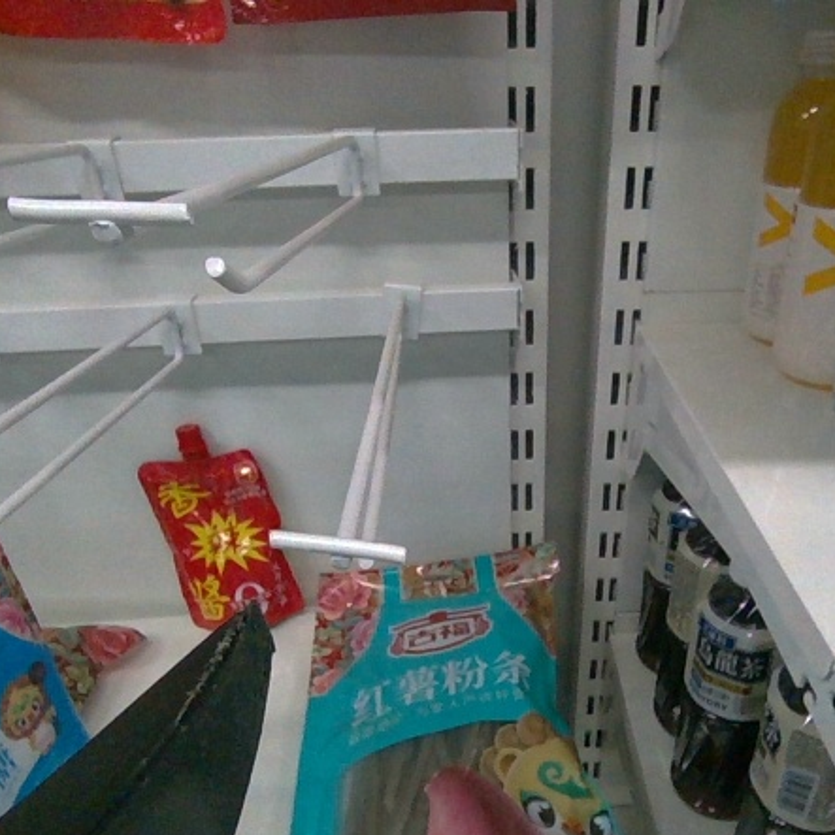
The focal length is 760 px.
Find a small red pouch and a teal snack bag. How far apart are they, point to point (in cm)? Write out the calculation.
Small red pouch: pixel (213, 528), depth: about 58.3 cm
Teal snack bag: pixel (457, 754), depth: about 45.0 cm
Offset across the image: about 23.4 cm
Depth offset = 58.3 - 45.0 = 13.3 cm
Total distance = sqrt(offset across the image^2 + depth offset^2) = sqrt(23.4^2 + 13.3^2) = 26.9 cm
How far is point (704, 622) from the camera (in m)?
0.47
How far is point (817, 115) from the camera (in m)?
0.40
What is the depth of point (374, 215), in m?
0.49
